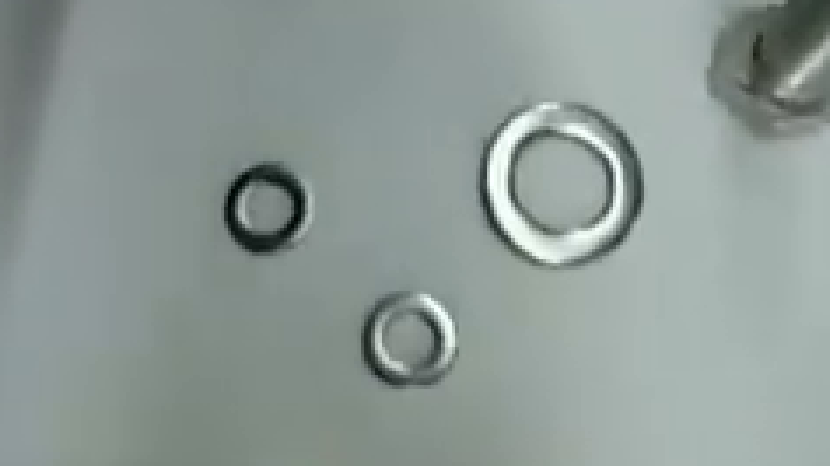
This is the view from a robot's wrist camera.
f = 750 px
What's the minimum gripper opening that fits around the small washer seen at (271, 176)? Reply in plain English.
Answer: Around 1.9 cm, I'd say.
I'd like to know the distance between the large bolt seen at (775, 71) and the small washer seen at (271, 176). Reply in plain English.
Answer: Around 11.1 cm, point to point.
